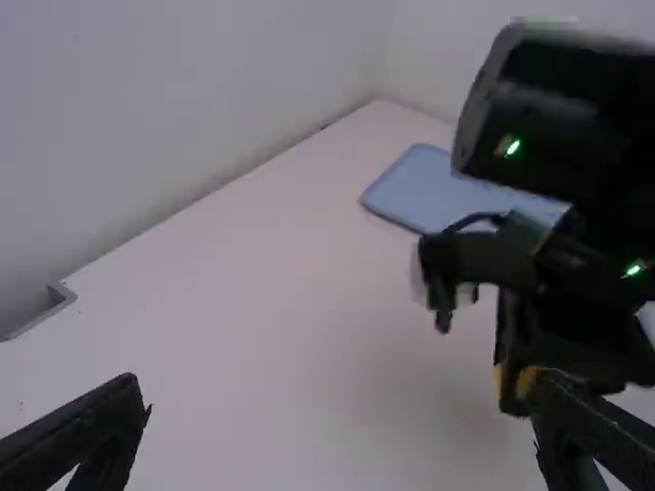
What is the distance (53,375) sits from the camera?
307 mm

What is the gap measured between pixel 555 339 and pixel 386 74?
0.827 m

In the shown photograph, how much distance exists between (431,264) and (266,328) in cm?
20.0

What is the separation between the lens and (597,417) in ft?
0.232

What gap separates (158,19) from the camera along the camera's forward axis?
1.248 feet

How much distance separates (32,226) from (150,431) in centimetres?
21.6

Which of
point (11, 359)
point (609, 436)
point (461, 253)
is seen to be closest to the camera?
point (609, 436)

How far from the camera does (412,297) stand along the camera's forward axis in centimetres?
44.4

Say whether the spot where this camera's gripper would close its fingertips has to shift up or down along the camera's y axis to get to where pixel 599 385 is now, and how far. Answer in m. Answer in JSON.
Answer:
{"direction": "down", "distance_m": 0.041}

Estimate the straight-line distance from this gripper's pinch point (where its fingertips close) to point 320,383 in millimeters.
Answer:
261

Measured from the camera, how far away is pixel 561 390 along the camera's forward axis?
8.2 cm

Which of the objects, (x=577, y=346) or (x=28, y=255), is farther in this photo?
(x=28, y=255)

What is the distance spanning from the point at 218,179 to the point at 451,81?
0.563m

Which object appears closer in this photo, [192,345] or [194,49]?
[192,345]

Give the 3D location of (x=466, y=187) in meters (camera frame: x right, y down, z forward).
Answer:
(0.215, -0.102, 0.660)

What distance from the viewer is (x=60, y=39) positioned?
0.314 m

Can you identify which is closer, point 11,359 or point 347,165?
point 11,359

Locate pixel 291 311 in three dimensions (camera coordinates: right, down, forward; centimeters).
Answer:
(-4.5, 6.2, 39.7)

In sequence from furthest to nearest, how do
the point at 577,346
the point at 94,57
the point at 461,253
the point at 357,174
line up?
the point at 357,174 → the point at 94,57 → the point at 461,253 → the point at 577,346

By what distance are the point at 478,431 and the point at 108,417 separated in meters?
0.324

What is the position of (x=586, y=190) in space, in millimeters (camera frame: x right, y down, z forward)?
(107, -25, 169)

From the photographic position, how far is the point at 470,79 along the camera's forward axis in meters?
0.825

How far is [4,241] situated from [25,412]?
14.8 cm

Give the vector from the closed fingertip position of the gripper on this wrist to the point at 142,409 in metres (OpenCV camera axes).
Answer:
(-0.047, 0.004, 0.000)

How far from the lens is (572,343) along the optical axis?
201mm

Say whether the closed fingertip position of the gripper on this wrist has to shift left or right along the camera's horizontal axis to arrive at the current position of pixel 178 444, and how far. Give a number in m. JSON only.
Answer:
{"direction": "left", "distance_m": 0.114}

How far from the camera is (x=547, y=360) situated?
8.56 inches
